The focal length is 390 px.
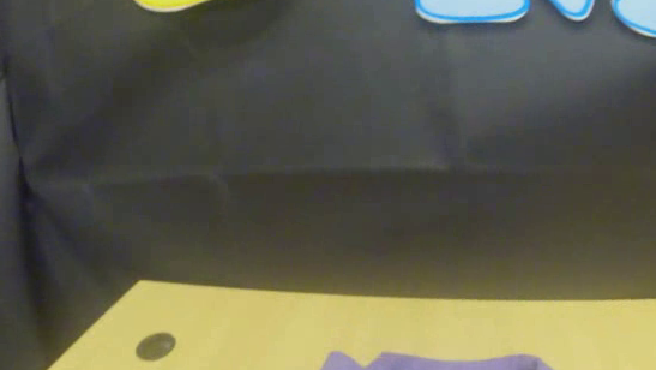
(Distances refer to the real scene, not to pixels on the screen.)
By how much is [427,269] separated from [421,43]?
289mm

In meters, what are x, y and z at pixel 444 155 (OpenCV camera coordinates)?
(0.121, -0.038, 0.393)

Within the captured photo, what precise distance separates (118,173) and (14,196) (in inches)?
13.83

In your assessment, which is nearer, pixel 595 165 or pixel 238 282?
pixel 595 165

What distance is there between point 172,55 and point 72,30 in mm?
245

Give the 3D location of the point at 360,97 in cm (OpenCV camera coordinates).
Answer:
(3.5, -10.8, 40.7)

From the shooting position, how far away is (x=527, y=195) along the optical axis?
0.376 meters

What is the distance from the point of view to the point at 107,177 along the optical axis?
0.548m

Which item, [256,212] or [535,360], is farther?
[256,212]

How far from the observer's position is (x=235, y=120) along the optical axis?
45.9 centimetres

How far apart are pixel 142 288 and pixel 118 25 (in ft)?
1.539

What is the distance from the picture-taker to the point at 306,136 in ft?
1.434

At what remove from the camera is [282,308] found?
45.9 centimetres

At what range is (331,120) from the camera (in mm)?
423

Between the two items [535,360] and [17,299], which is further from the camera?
[17,299]

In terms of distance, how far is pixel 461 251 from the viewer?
0.419m

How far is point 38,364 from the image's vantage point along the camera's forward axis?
0.595m

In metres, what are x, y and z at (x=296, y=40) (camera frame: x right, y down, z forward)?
(-0.032, -0.190, 0.413)

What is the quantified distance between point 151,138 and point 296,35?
256mm

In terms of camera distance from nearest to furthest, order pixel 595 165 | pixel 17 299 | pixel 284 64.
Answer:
1. pixel 595 165
2. pixel 284 64
3. pixel 17 299

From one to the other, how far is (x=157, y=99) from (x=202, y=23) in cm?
13.2

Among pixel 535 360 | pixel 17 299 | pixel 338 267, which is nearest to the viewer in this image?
pixel 535 360

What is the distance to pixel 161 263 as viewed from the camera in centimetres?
56.5
